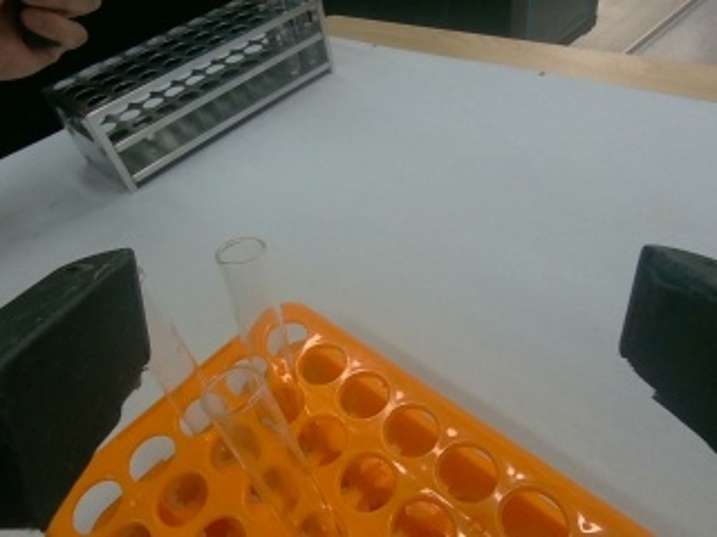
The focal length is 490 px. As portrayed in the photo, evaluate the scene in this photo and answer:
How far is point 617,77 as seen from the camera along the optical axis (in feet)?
1.441

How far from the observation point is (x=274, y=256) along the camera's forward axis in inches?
12.42

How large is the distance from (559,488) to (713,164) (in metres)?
0.262

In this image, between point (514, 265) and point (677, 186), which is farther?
point (677, 186)

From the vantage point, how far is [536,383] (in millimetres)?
221

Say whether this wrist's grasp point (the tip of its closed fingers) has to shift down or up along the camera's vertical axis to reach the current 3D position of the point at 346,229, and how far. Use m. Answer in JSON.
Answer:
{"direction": "up", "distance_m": 0.032}

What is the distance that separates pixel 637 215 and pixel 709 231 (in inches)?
1.39

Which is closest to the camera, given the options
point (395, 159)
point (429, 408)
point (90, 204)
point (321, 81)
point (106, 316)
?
point (106, 316)

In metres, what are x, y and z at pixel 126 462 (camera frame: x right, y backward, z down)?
(-0.084, -0.174, 0.071)

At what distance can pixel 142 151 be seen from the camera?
39.9 centimetres

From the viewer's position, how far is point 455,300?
26.4 cm

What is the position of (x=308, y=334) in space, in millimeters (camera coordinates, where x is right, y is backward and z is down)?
(-21, -203, 28)

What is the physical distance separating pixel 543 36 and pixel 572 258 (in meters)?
1.748

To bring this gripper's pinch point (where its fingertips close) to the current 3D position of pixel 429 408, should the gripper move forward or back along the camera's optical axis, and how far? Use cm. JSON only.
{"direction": "forward", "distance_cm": 5.6}

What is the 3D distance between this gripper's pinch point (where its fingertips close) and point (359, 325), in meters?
0.153

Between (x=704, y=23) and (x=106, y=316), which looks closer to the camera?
(x=106, y=316)

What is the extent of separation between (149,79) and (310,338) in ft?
0.979

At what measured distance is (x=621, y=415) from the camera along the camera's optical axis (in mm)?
205

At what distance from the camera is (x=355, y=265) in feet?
0.975

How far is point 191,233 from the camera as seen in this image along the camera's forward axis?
349 mm

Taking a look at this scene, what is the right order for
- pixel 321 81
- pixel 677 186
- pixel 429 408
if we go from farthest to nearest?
pixel 321 81, pixel 677 186, pixel 429 408

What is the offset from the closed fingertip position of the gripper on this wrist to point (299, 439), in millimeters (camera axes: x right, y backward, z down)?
(-27, -58, 54)

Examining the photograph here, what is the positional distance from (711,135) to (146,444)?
38.0cm

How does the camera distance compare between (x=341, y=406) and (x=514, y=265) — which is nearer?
(x=341, y=406)

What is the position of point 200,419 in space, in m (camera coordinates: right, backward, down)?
(-0.060, -0.182, 0.057)

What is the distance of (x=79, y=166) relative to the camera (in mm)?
453

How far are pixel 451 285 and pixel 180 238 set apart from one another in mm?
197
